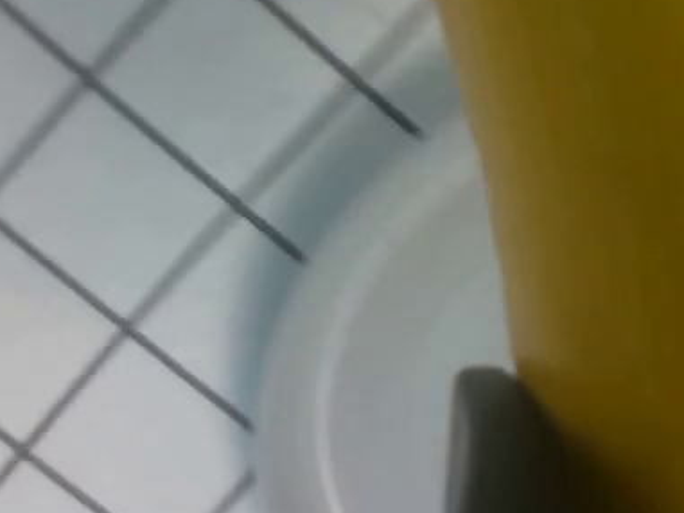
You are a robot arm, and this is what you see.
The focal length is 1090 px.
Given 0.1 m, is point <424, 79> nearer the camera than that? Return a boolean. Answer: false
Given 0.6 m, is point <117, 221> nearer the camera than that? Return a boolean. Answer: true
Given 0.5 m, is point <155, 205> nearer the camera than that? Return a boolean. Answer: true
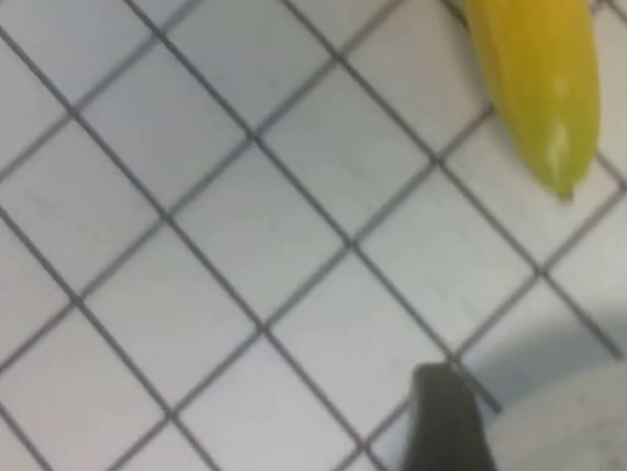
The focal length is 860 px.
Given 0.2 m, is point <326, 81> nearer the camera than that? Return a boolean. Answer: false
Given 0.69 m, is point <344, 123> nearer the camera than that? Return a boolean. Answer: true
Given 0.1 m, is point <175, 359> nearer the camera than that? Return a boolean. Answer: false
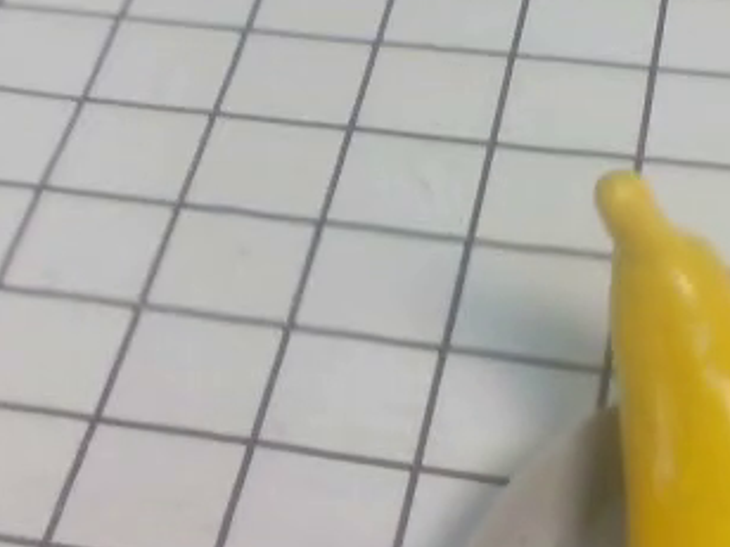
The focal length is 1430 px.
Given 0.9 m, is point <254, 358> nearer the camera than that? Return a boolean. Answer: true
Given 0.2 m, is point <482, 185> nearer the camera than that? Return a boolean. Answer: false
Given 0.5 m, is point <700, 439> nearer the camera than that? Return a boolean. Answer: true
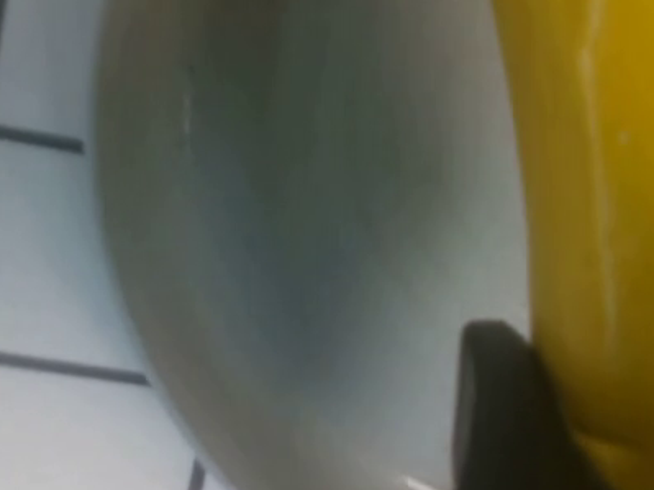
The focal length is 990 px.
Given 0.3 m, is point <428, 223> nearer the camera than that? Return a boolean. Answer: true
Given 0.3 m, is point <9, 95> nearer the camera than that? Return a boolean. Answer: true
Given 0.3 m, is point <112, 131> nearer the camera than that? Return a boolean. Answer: true
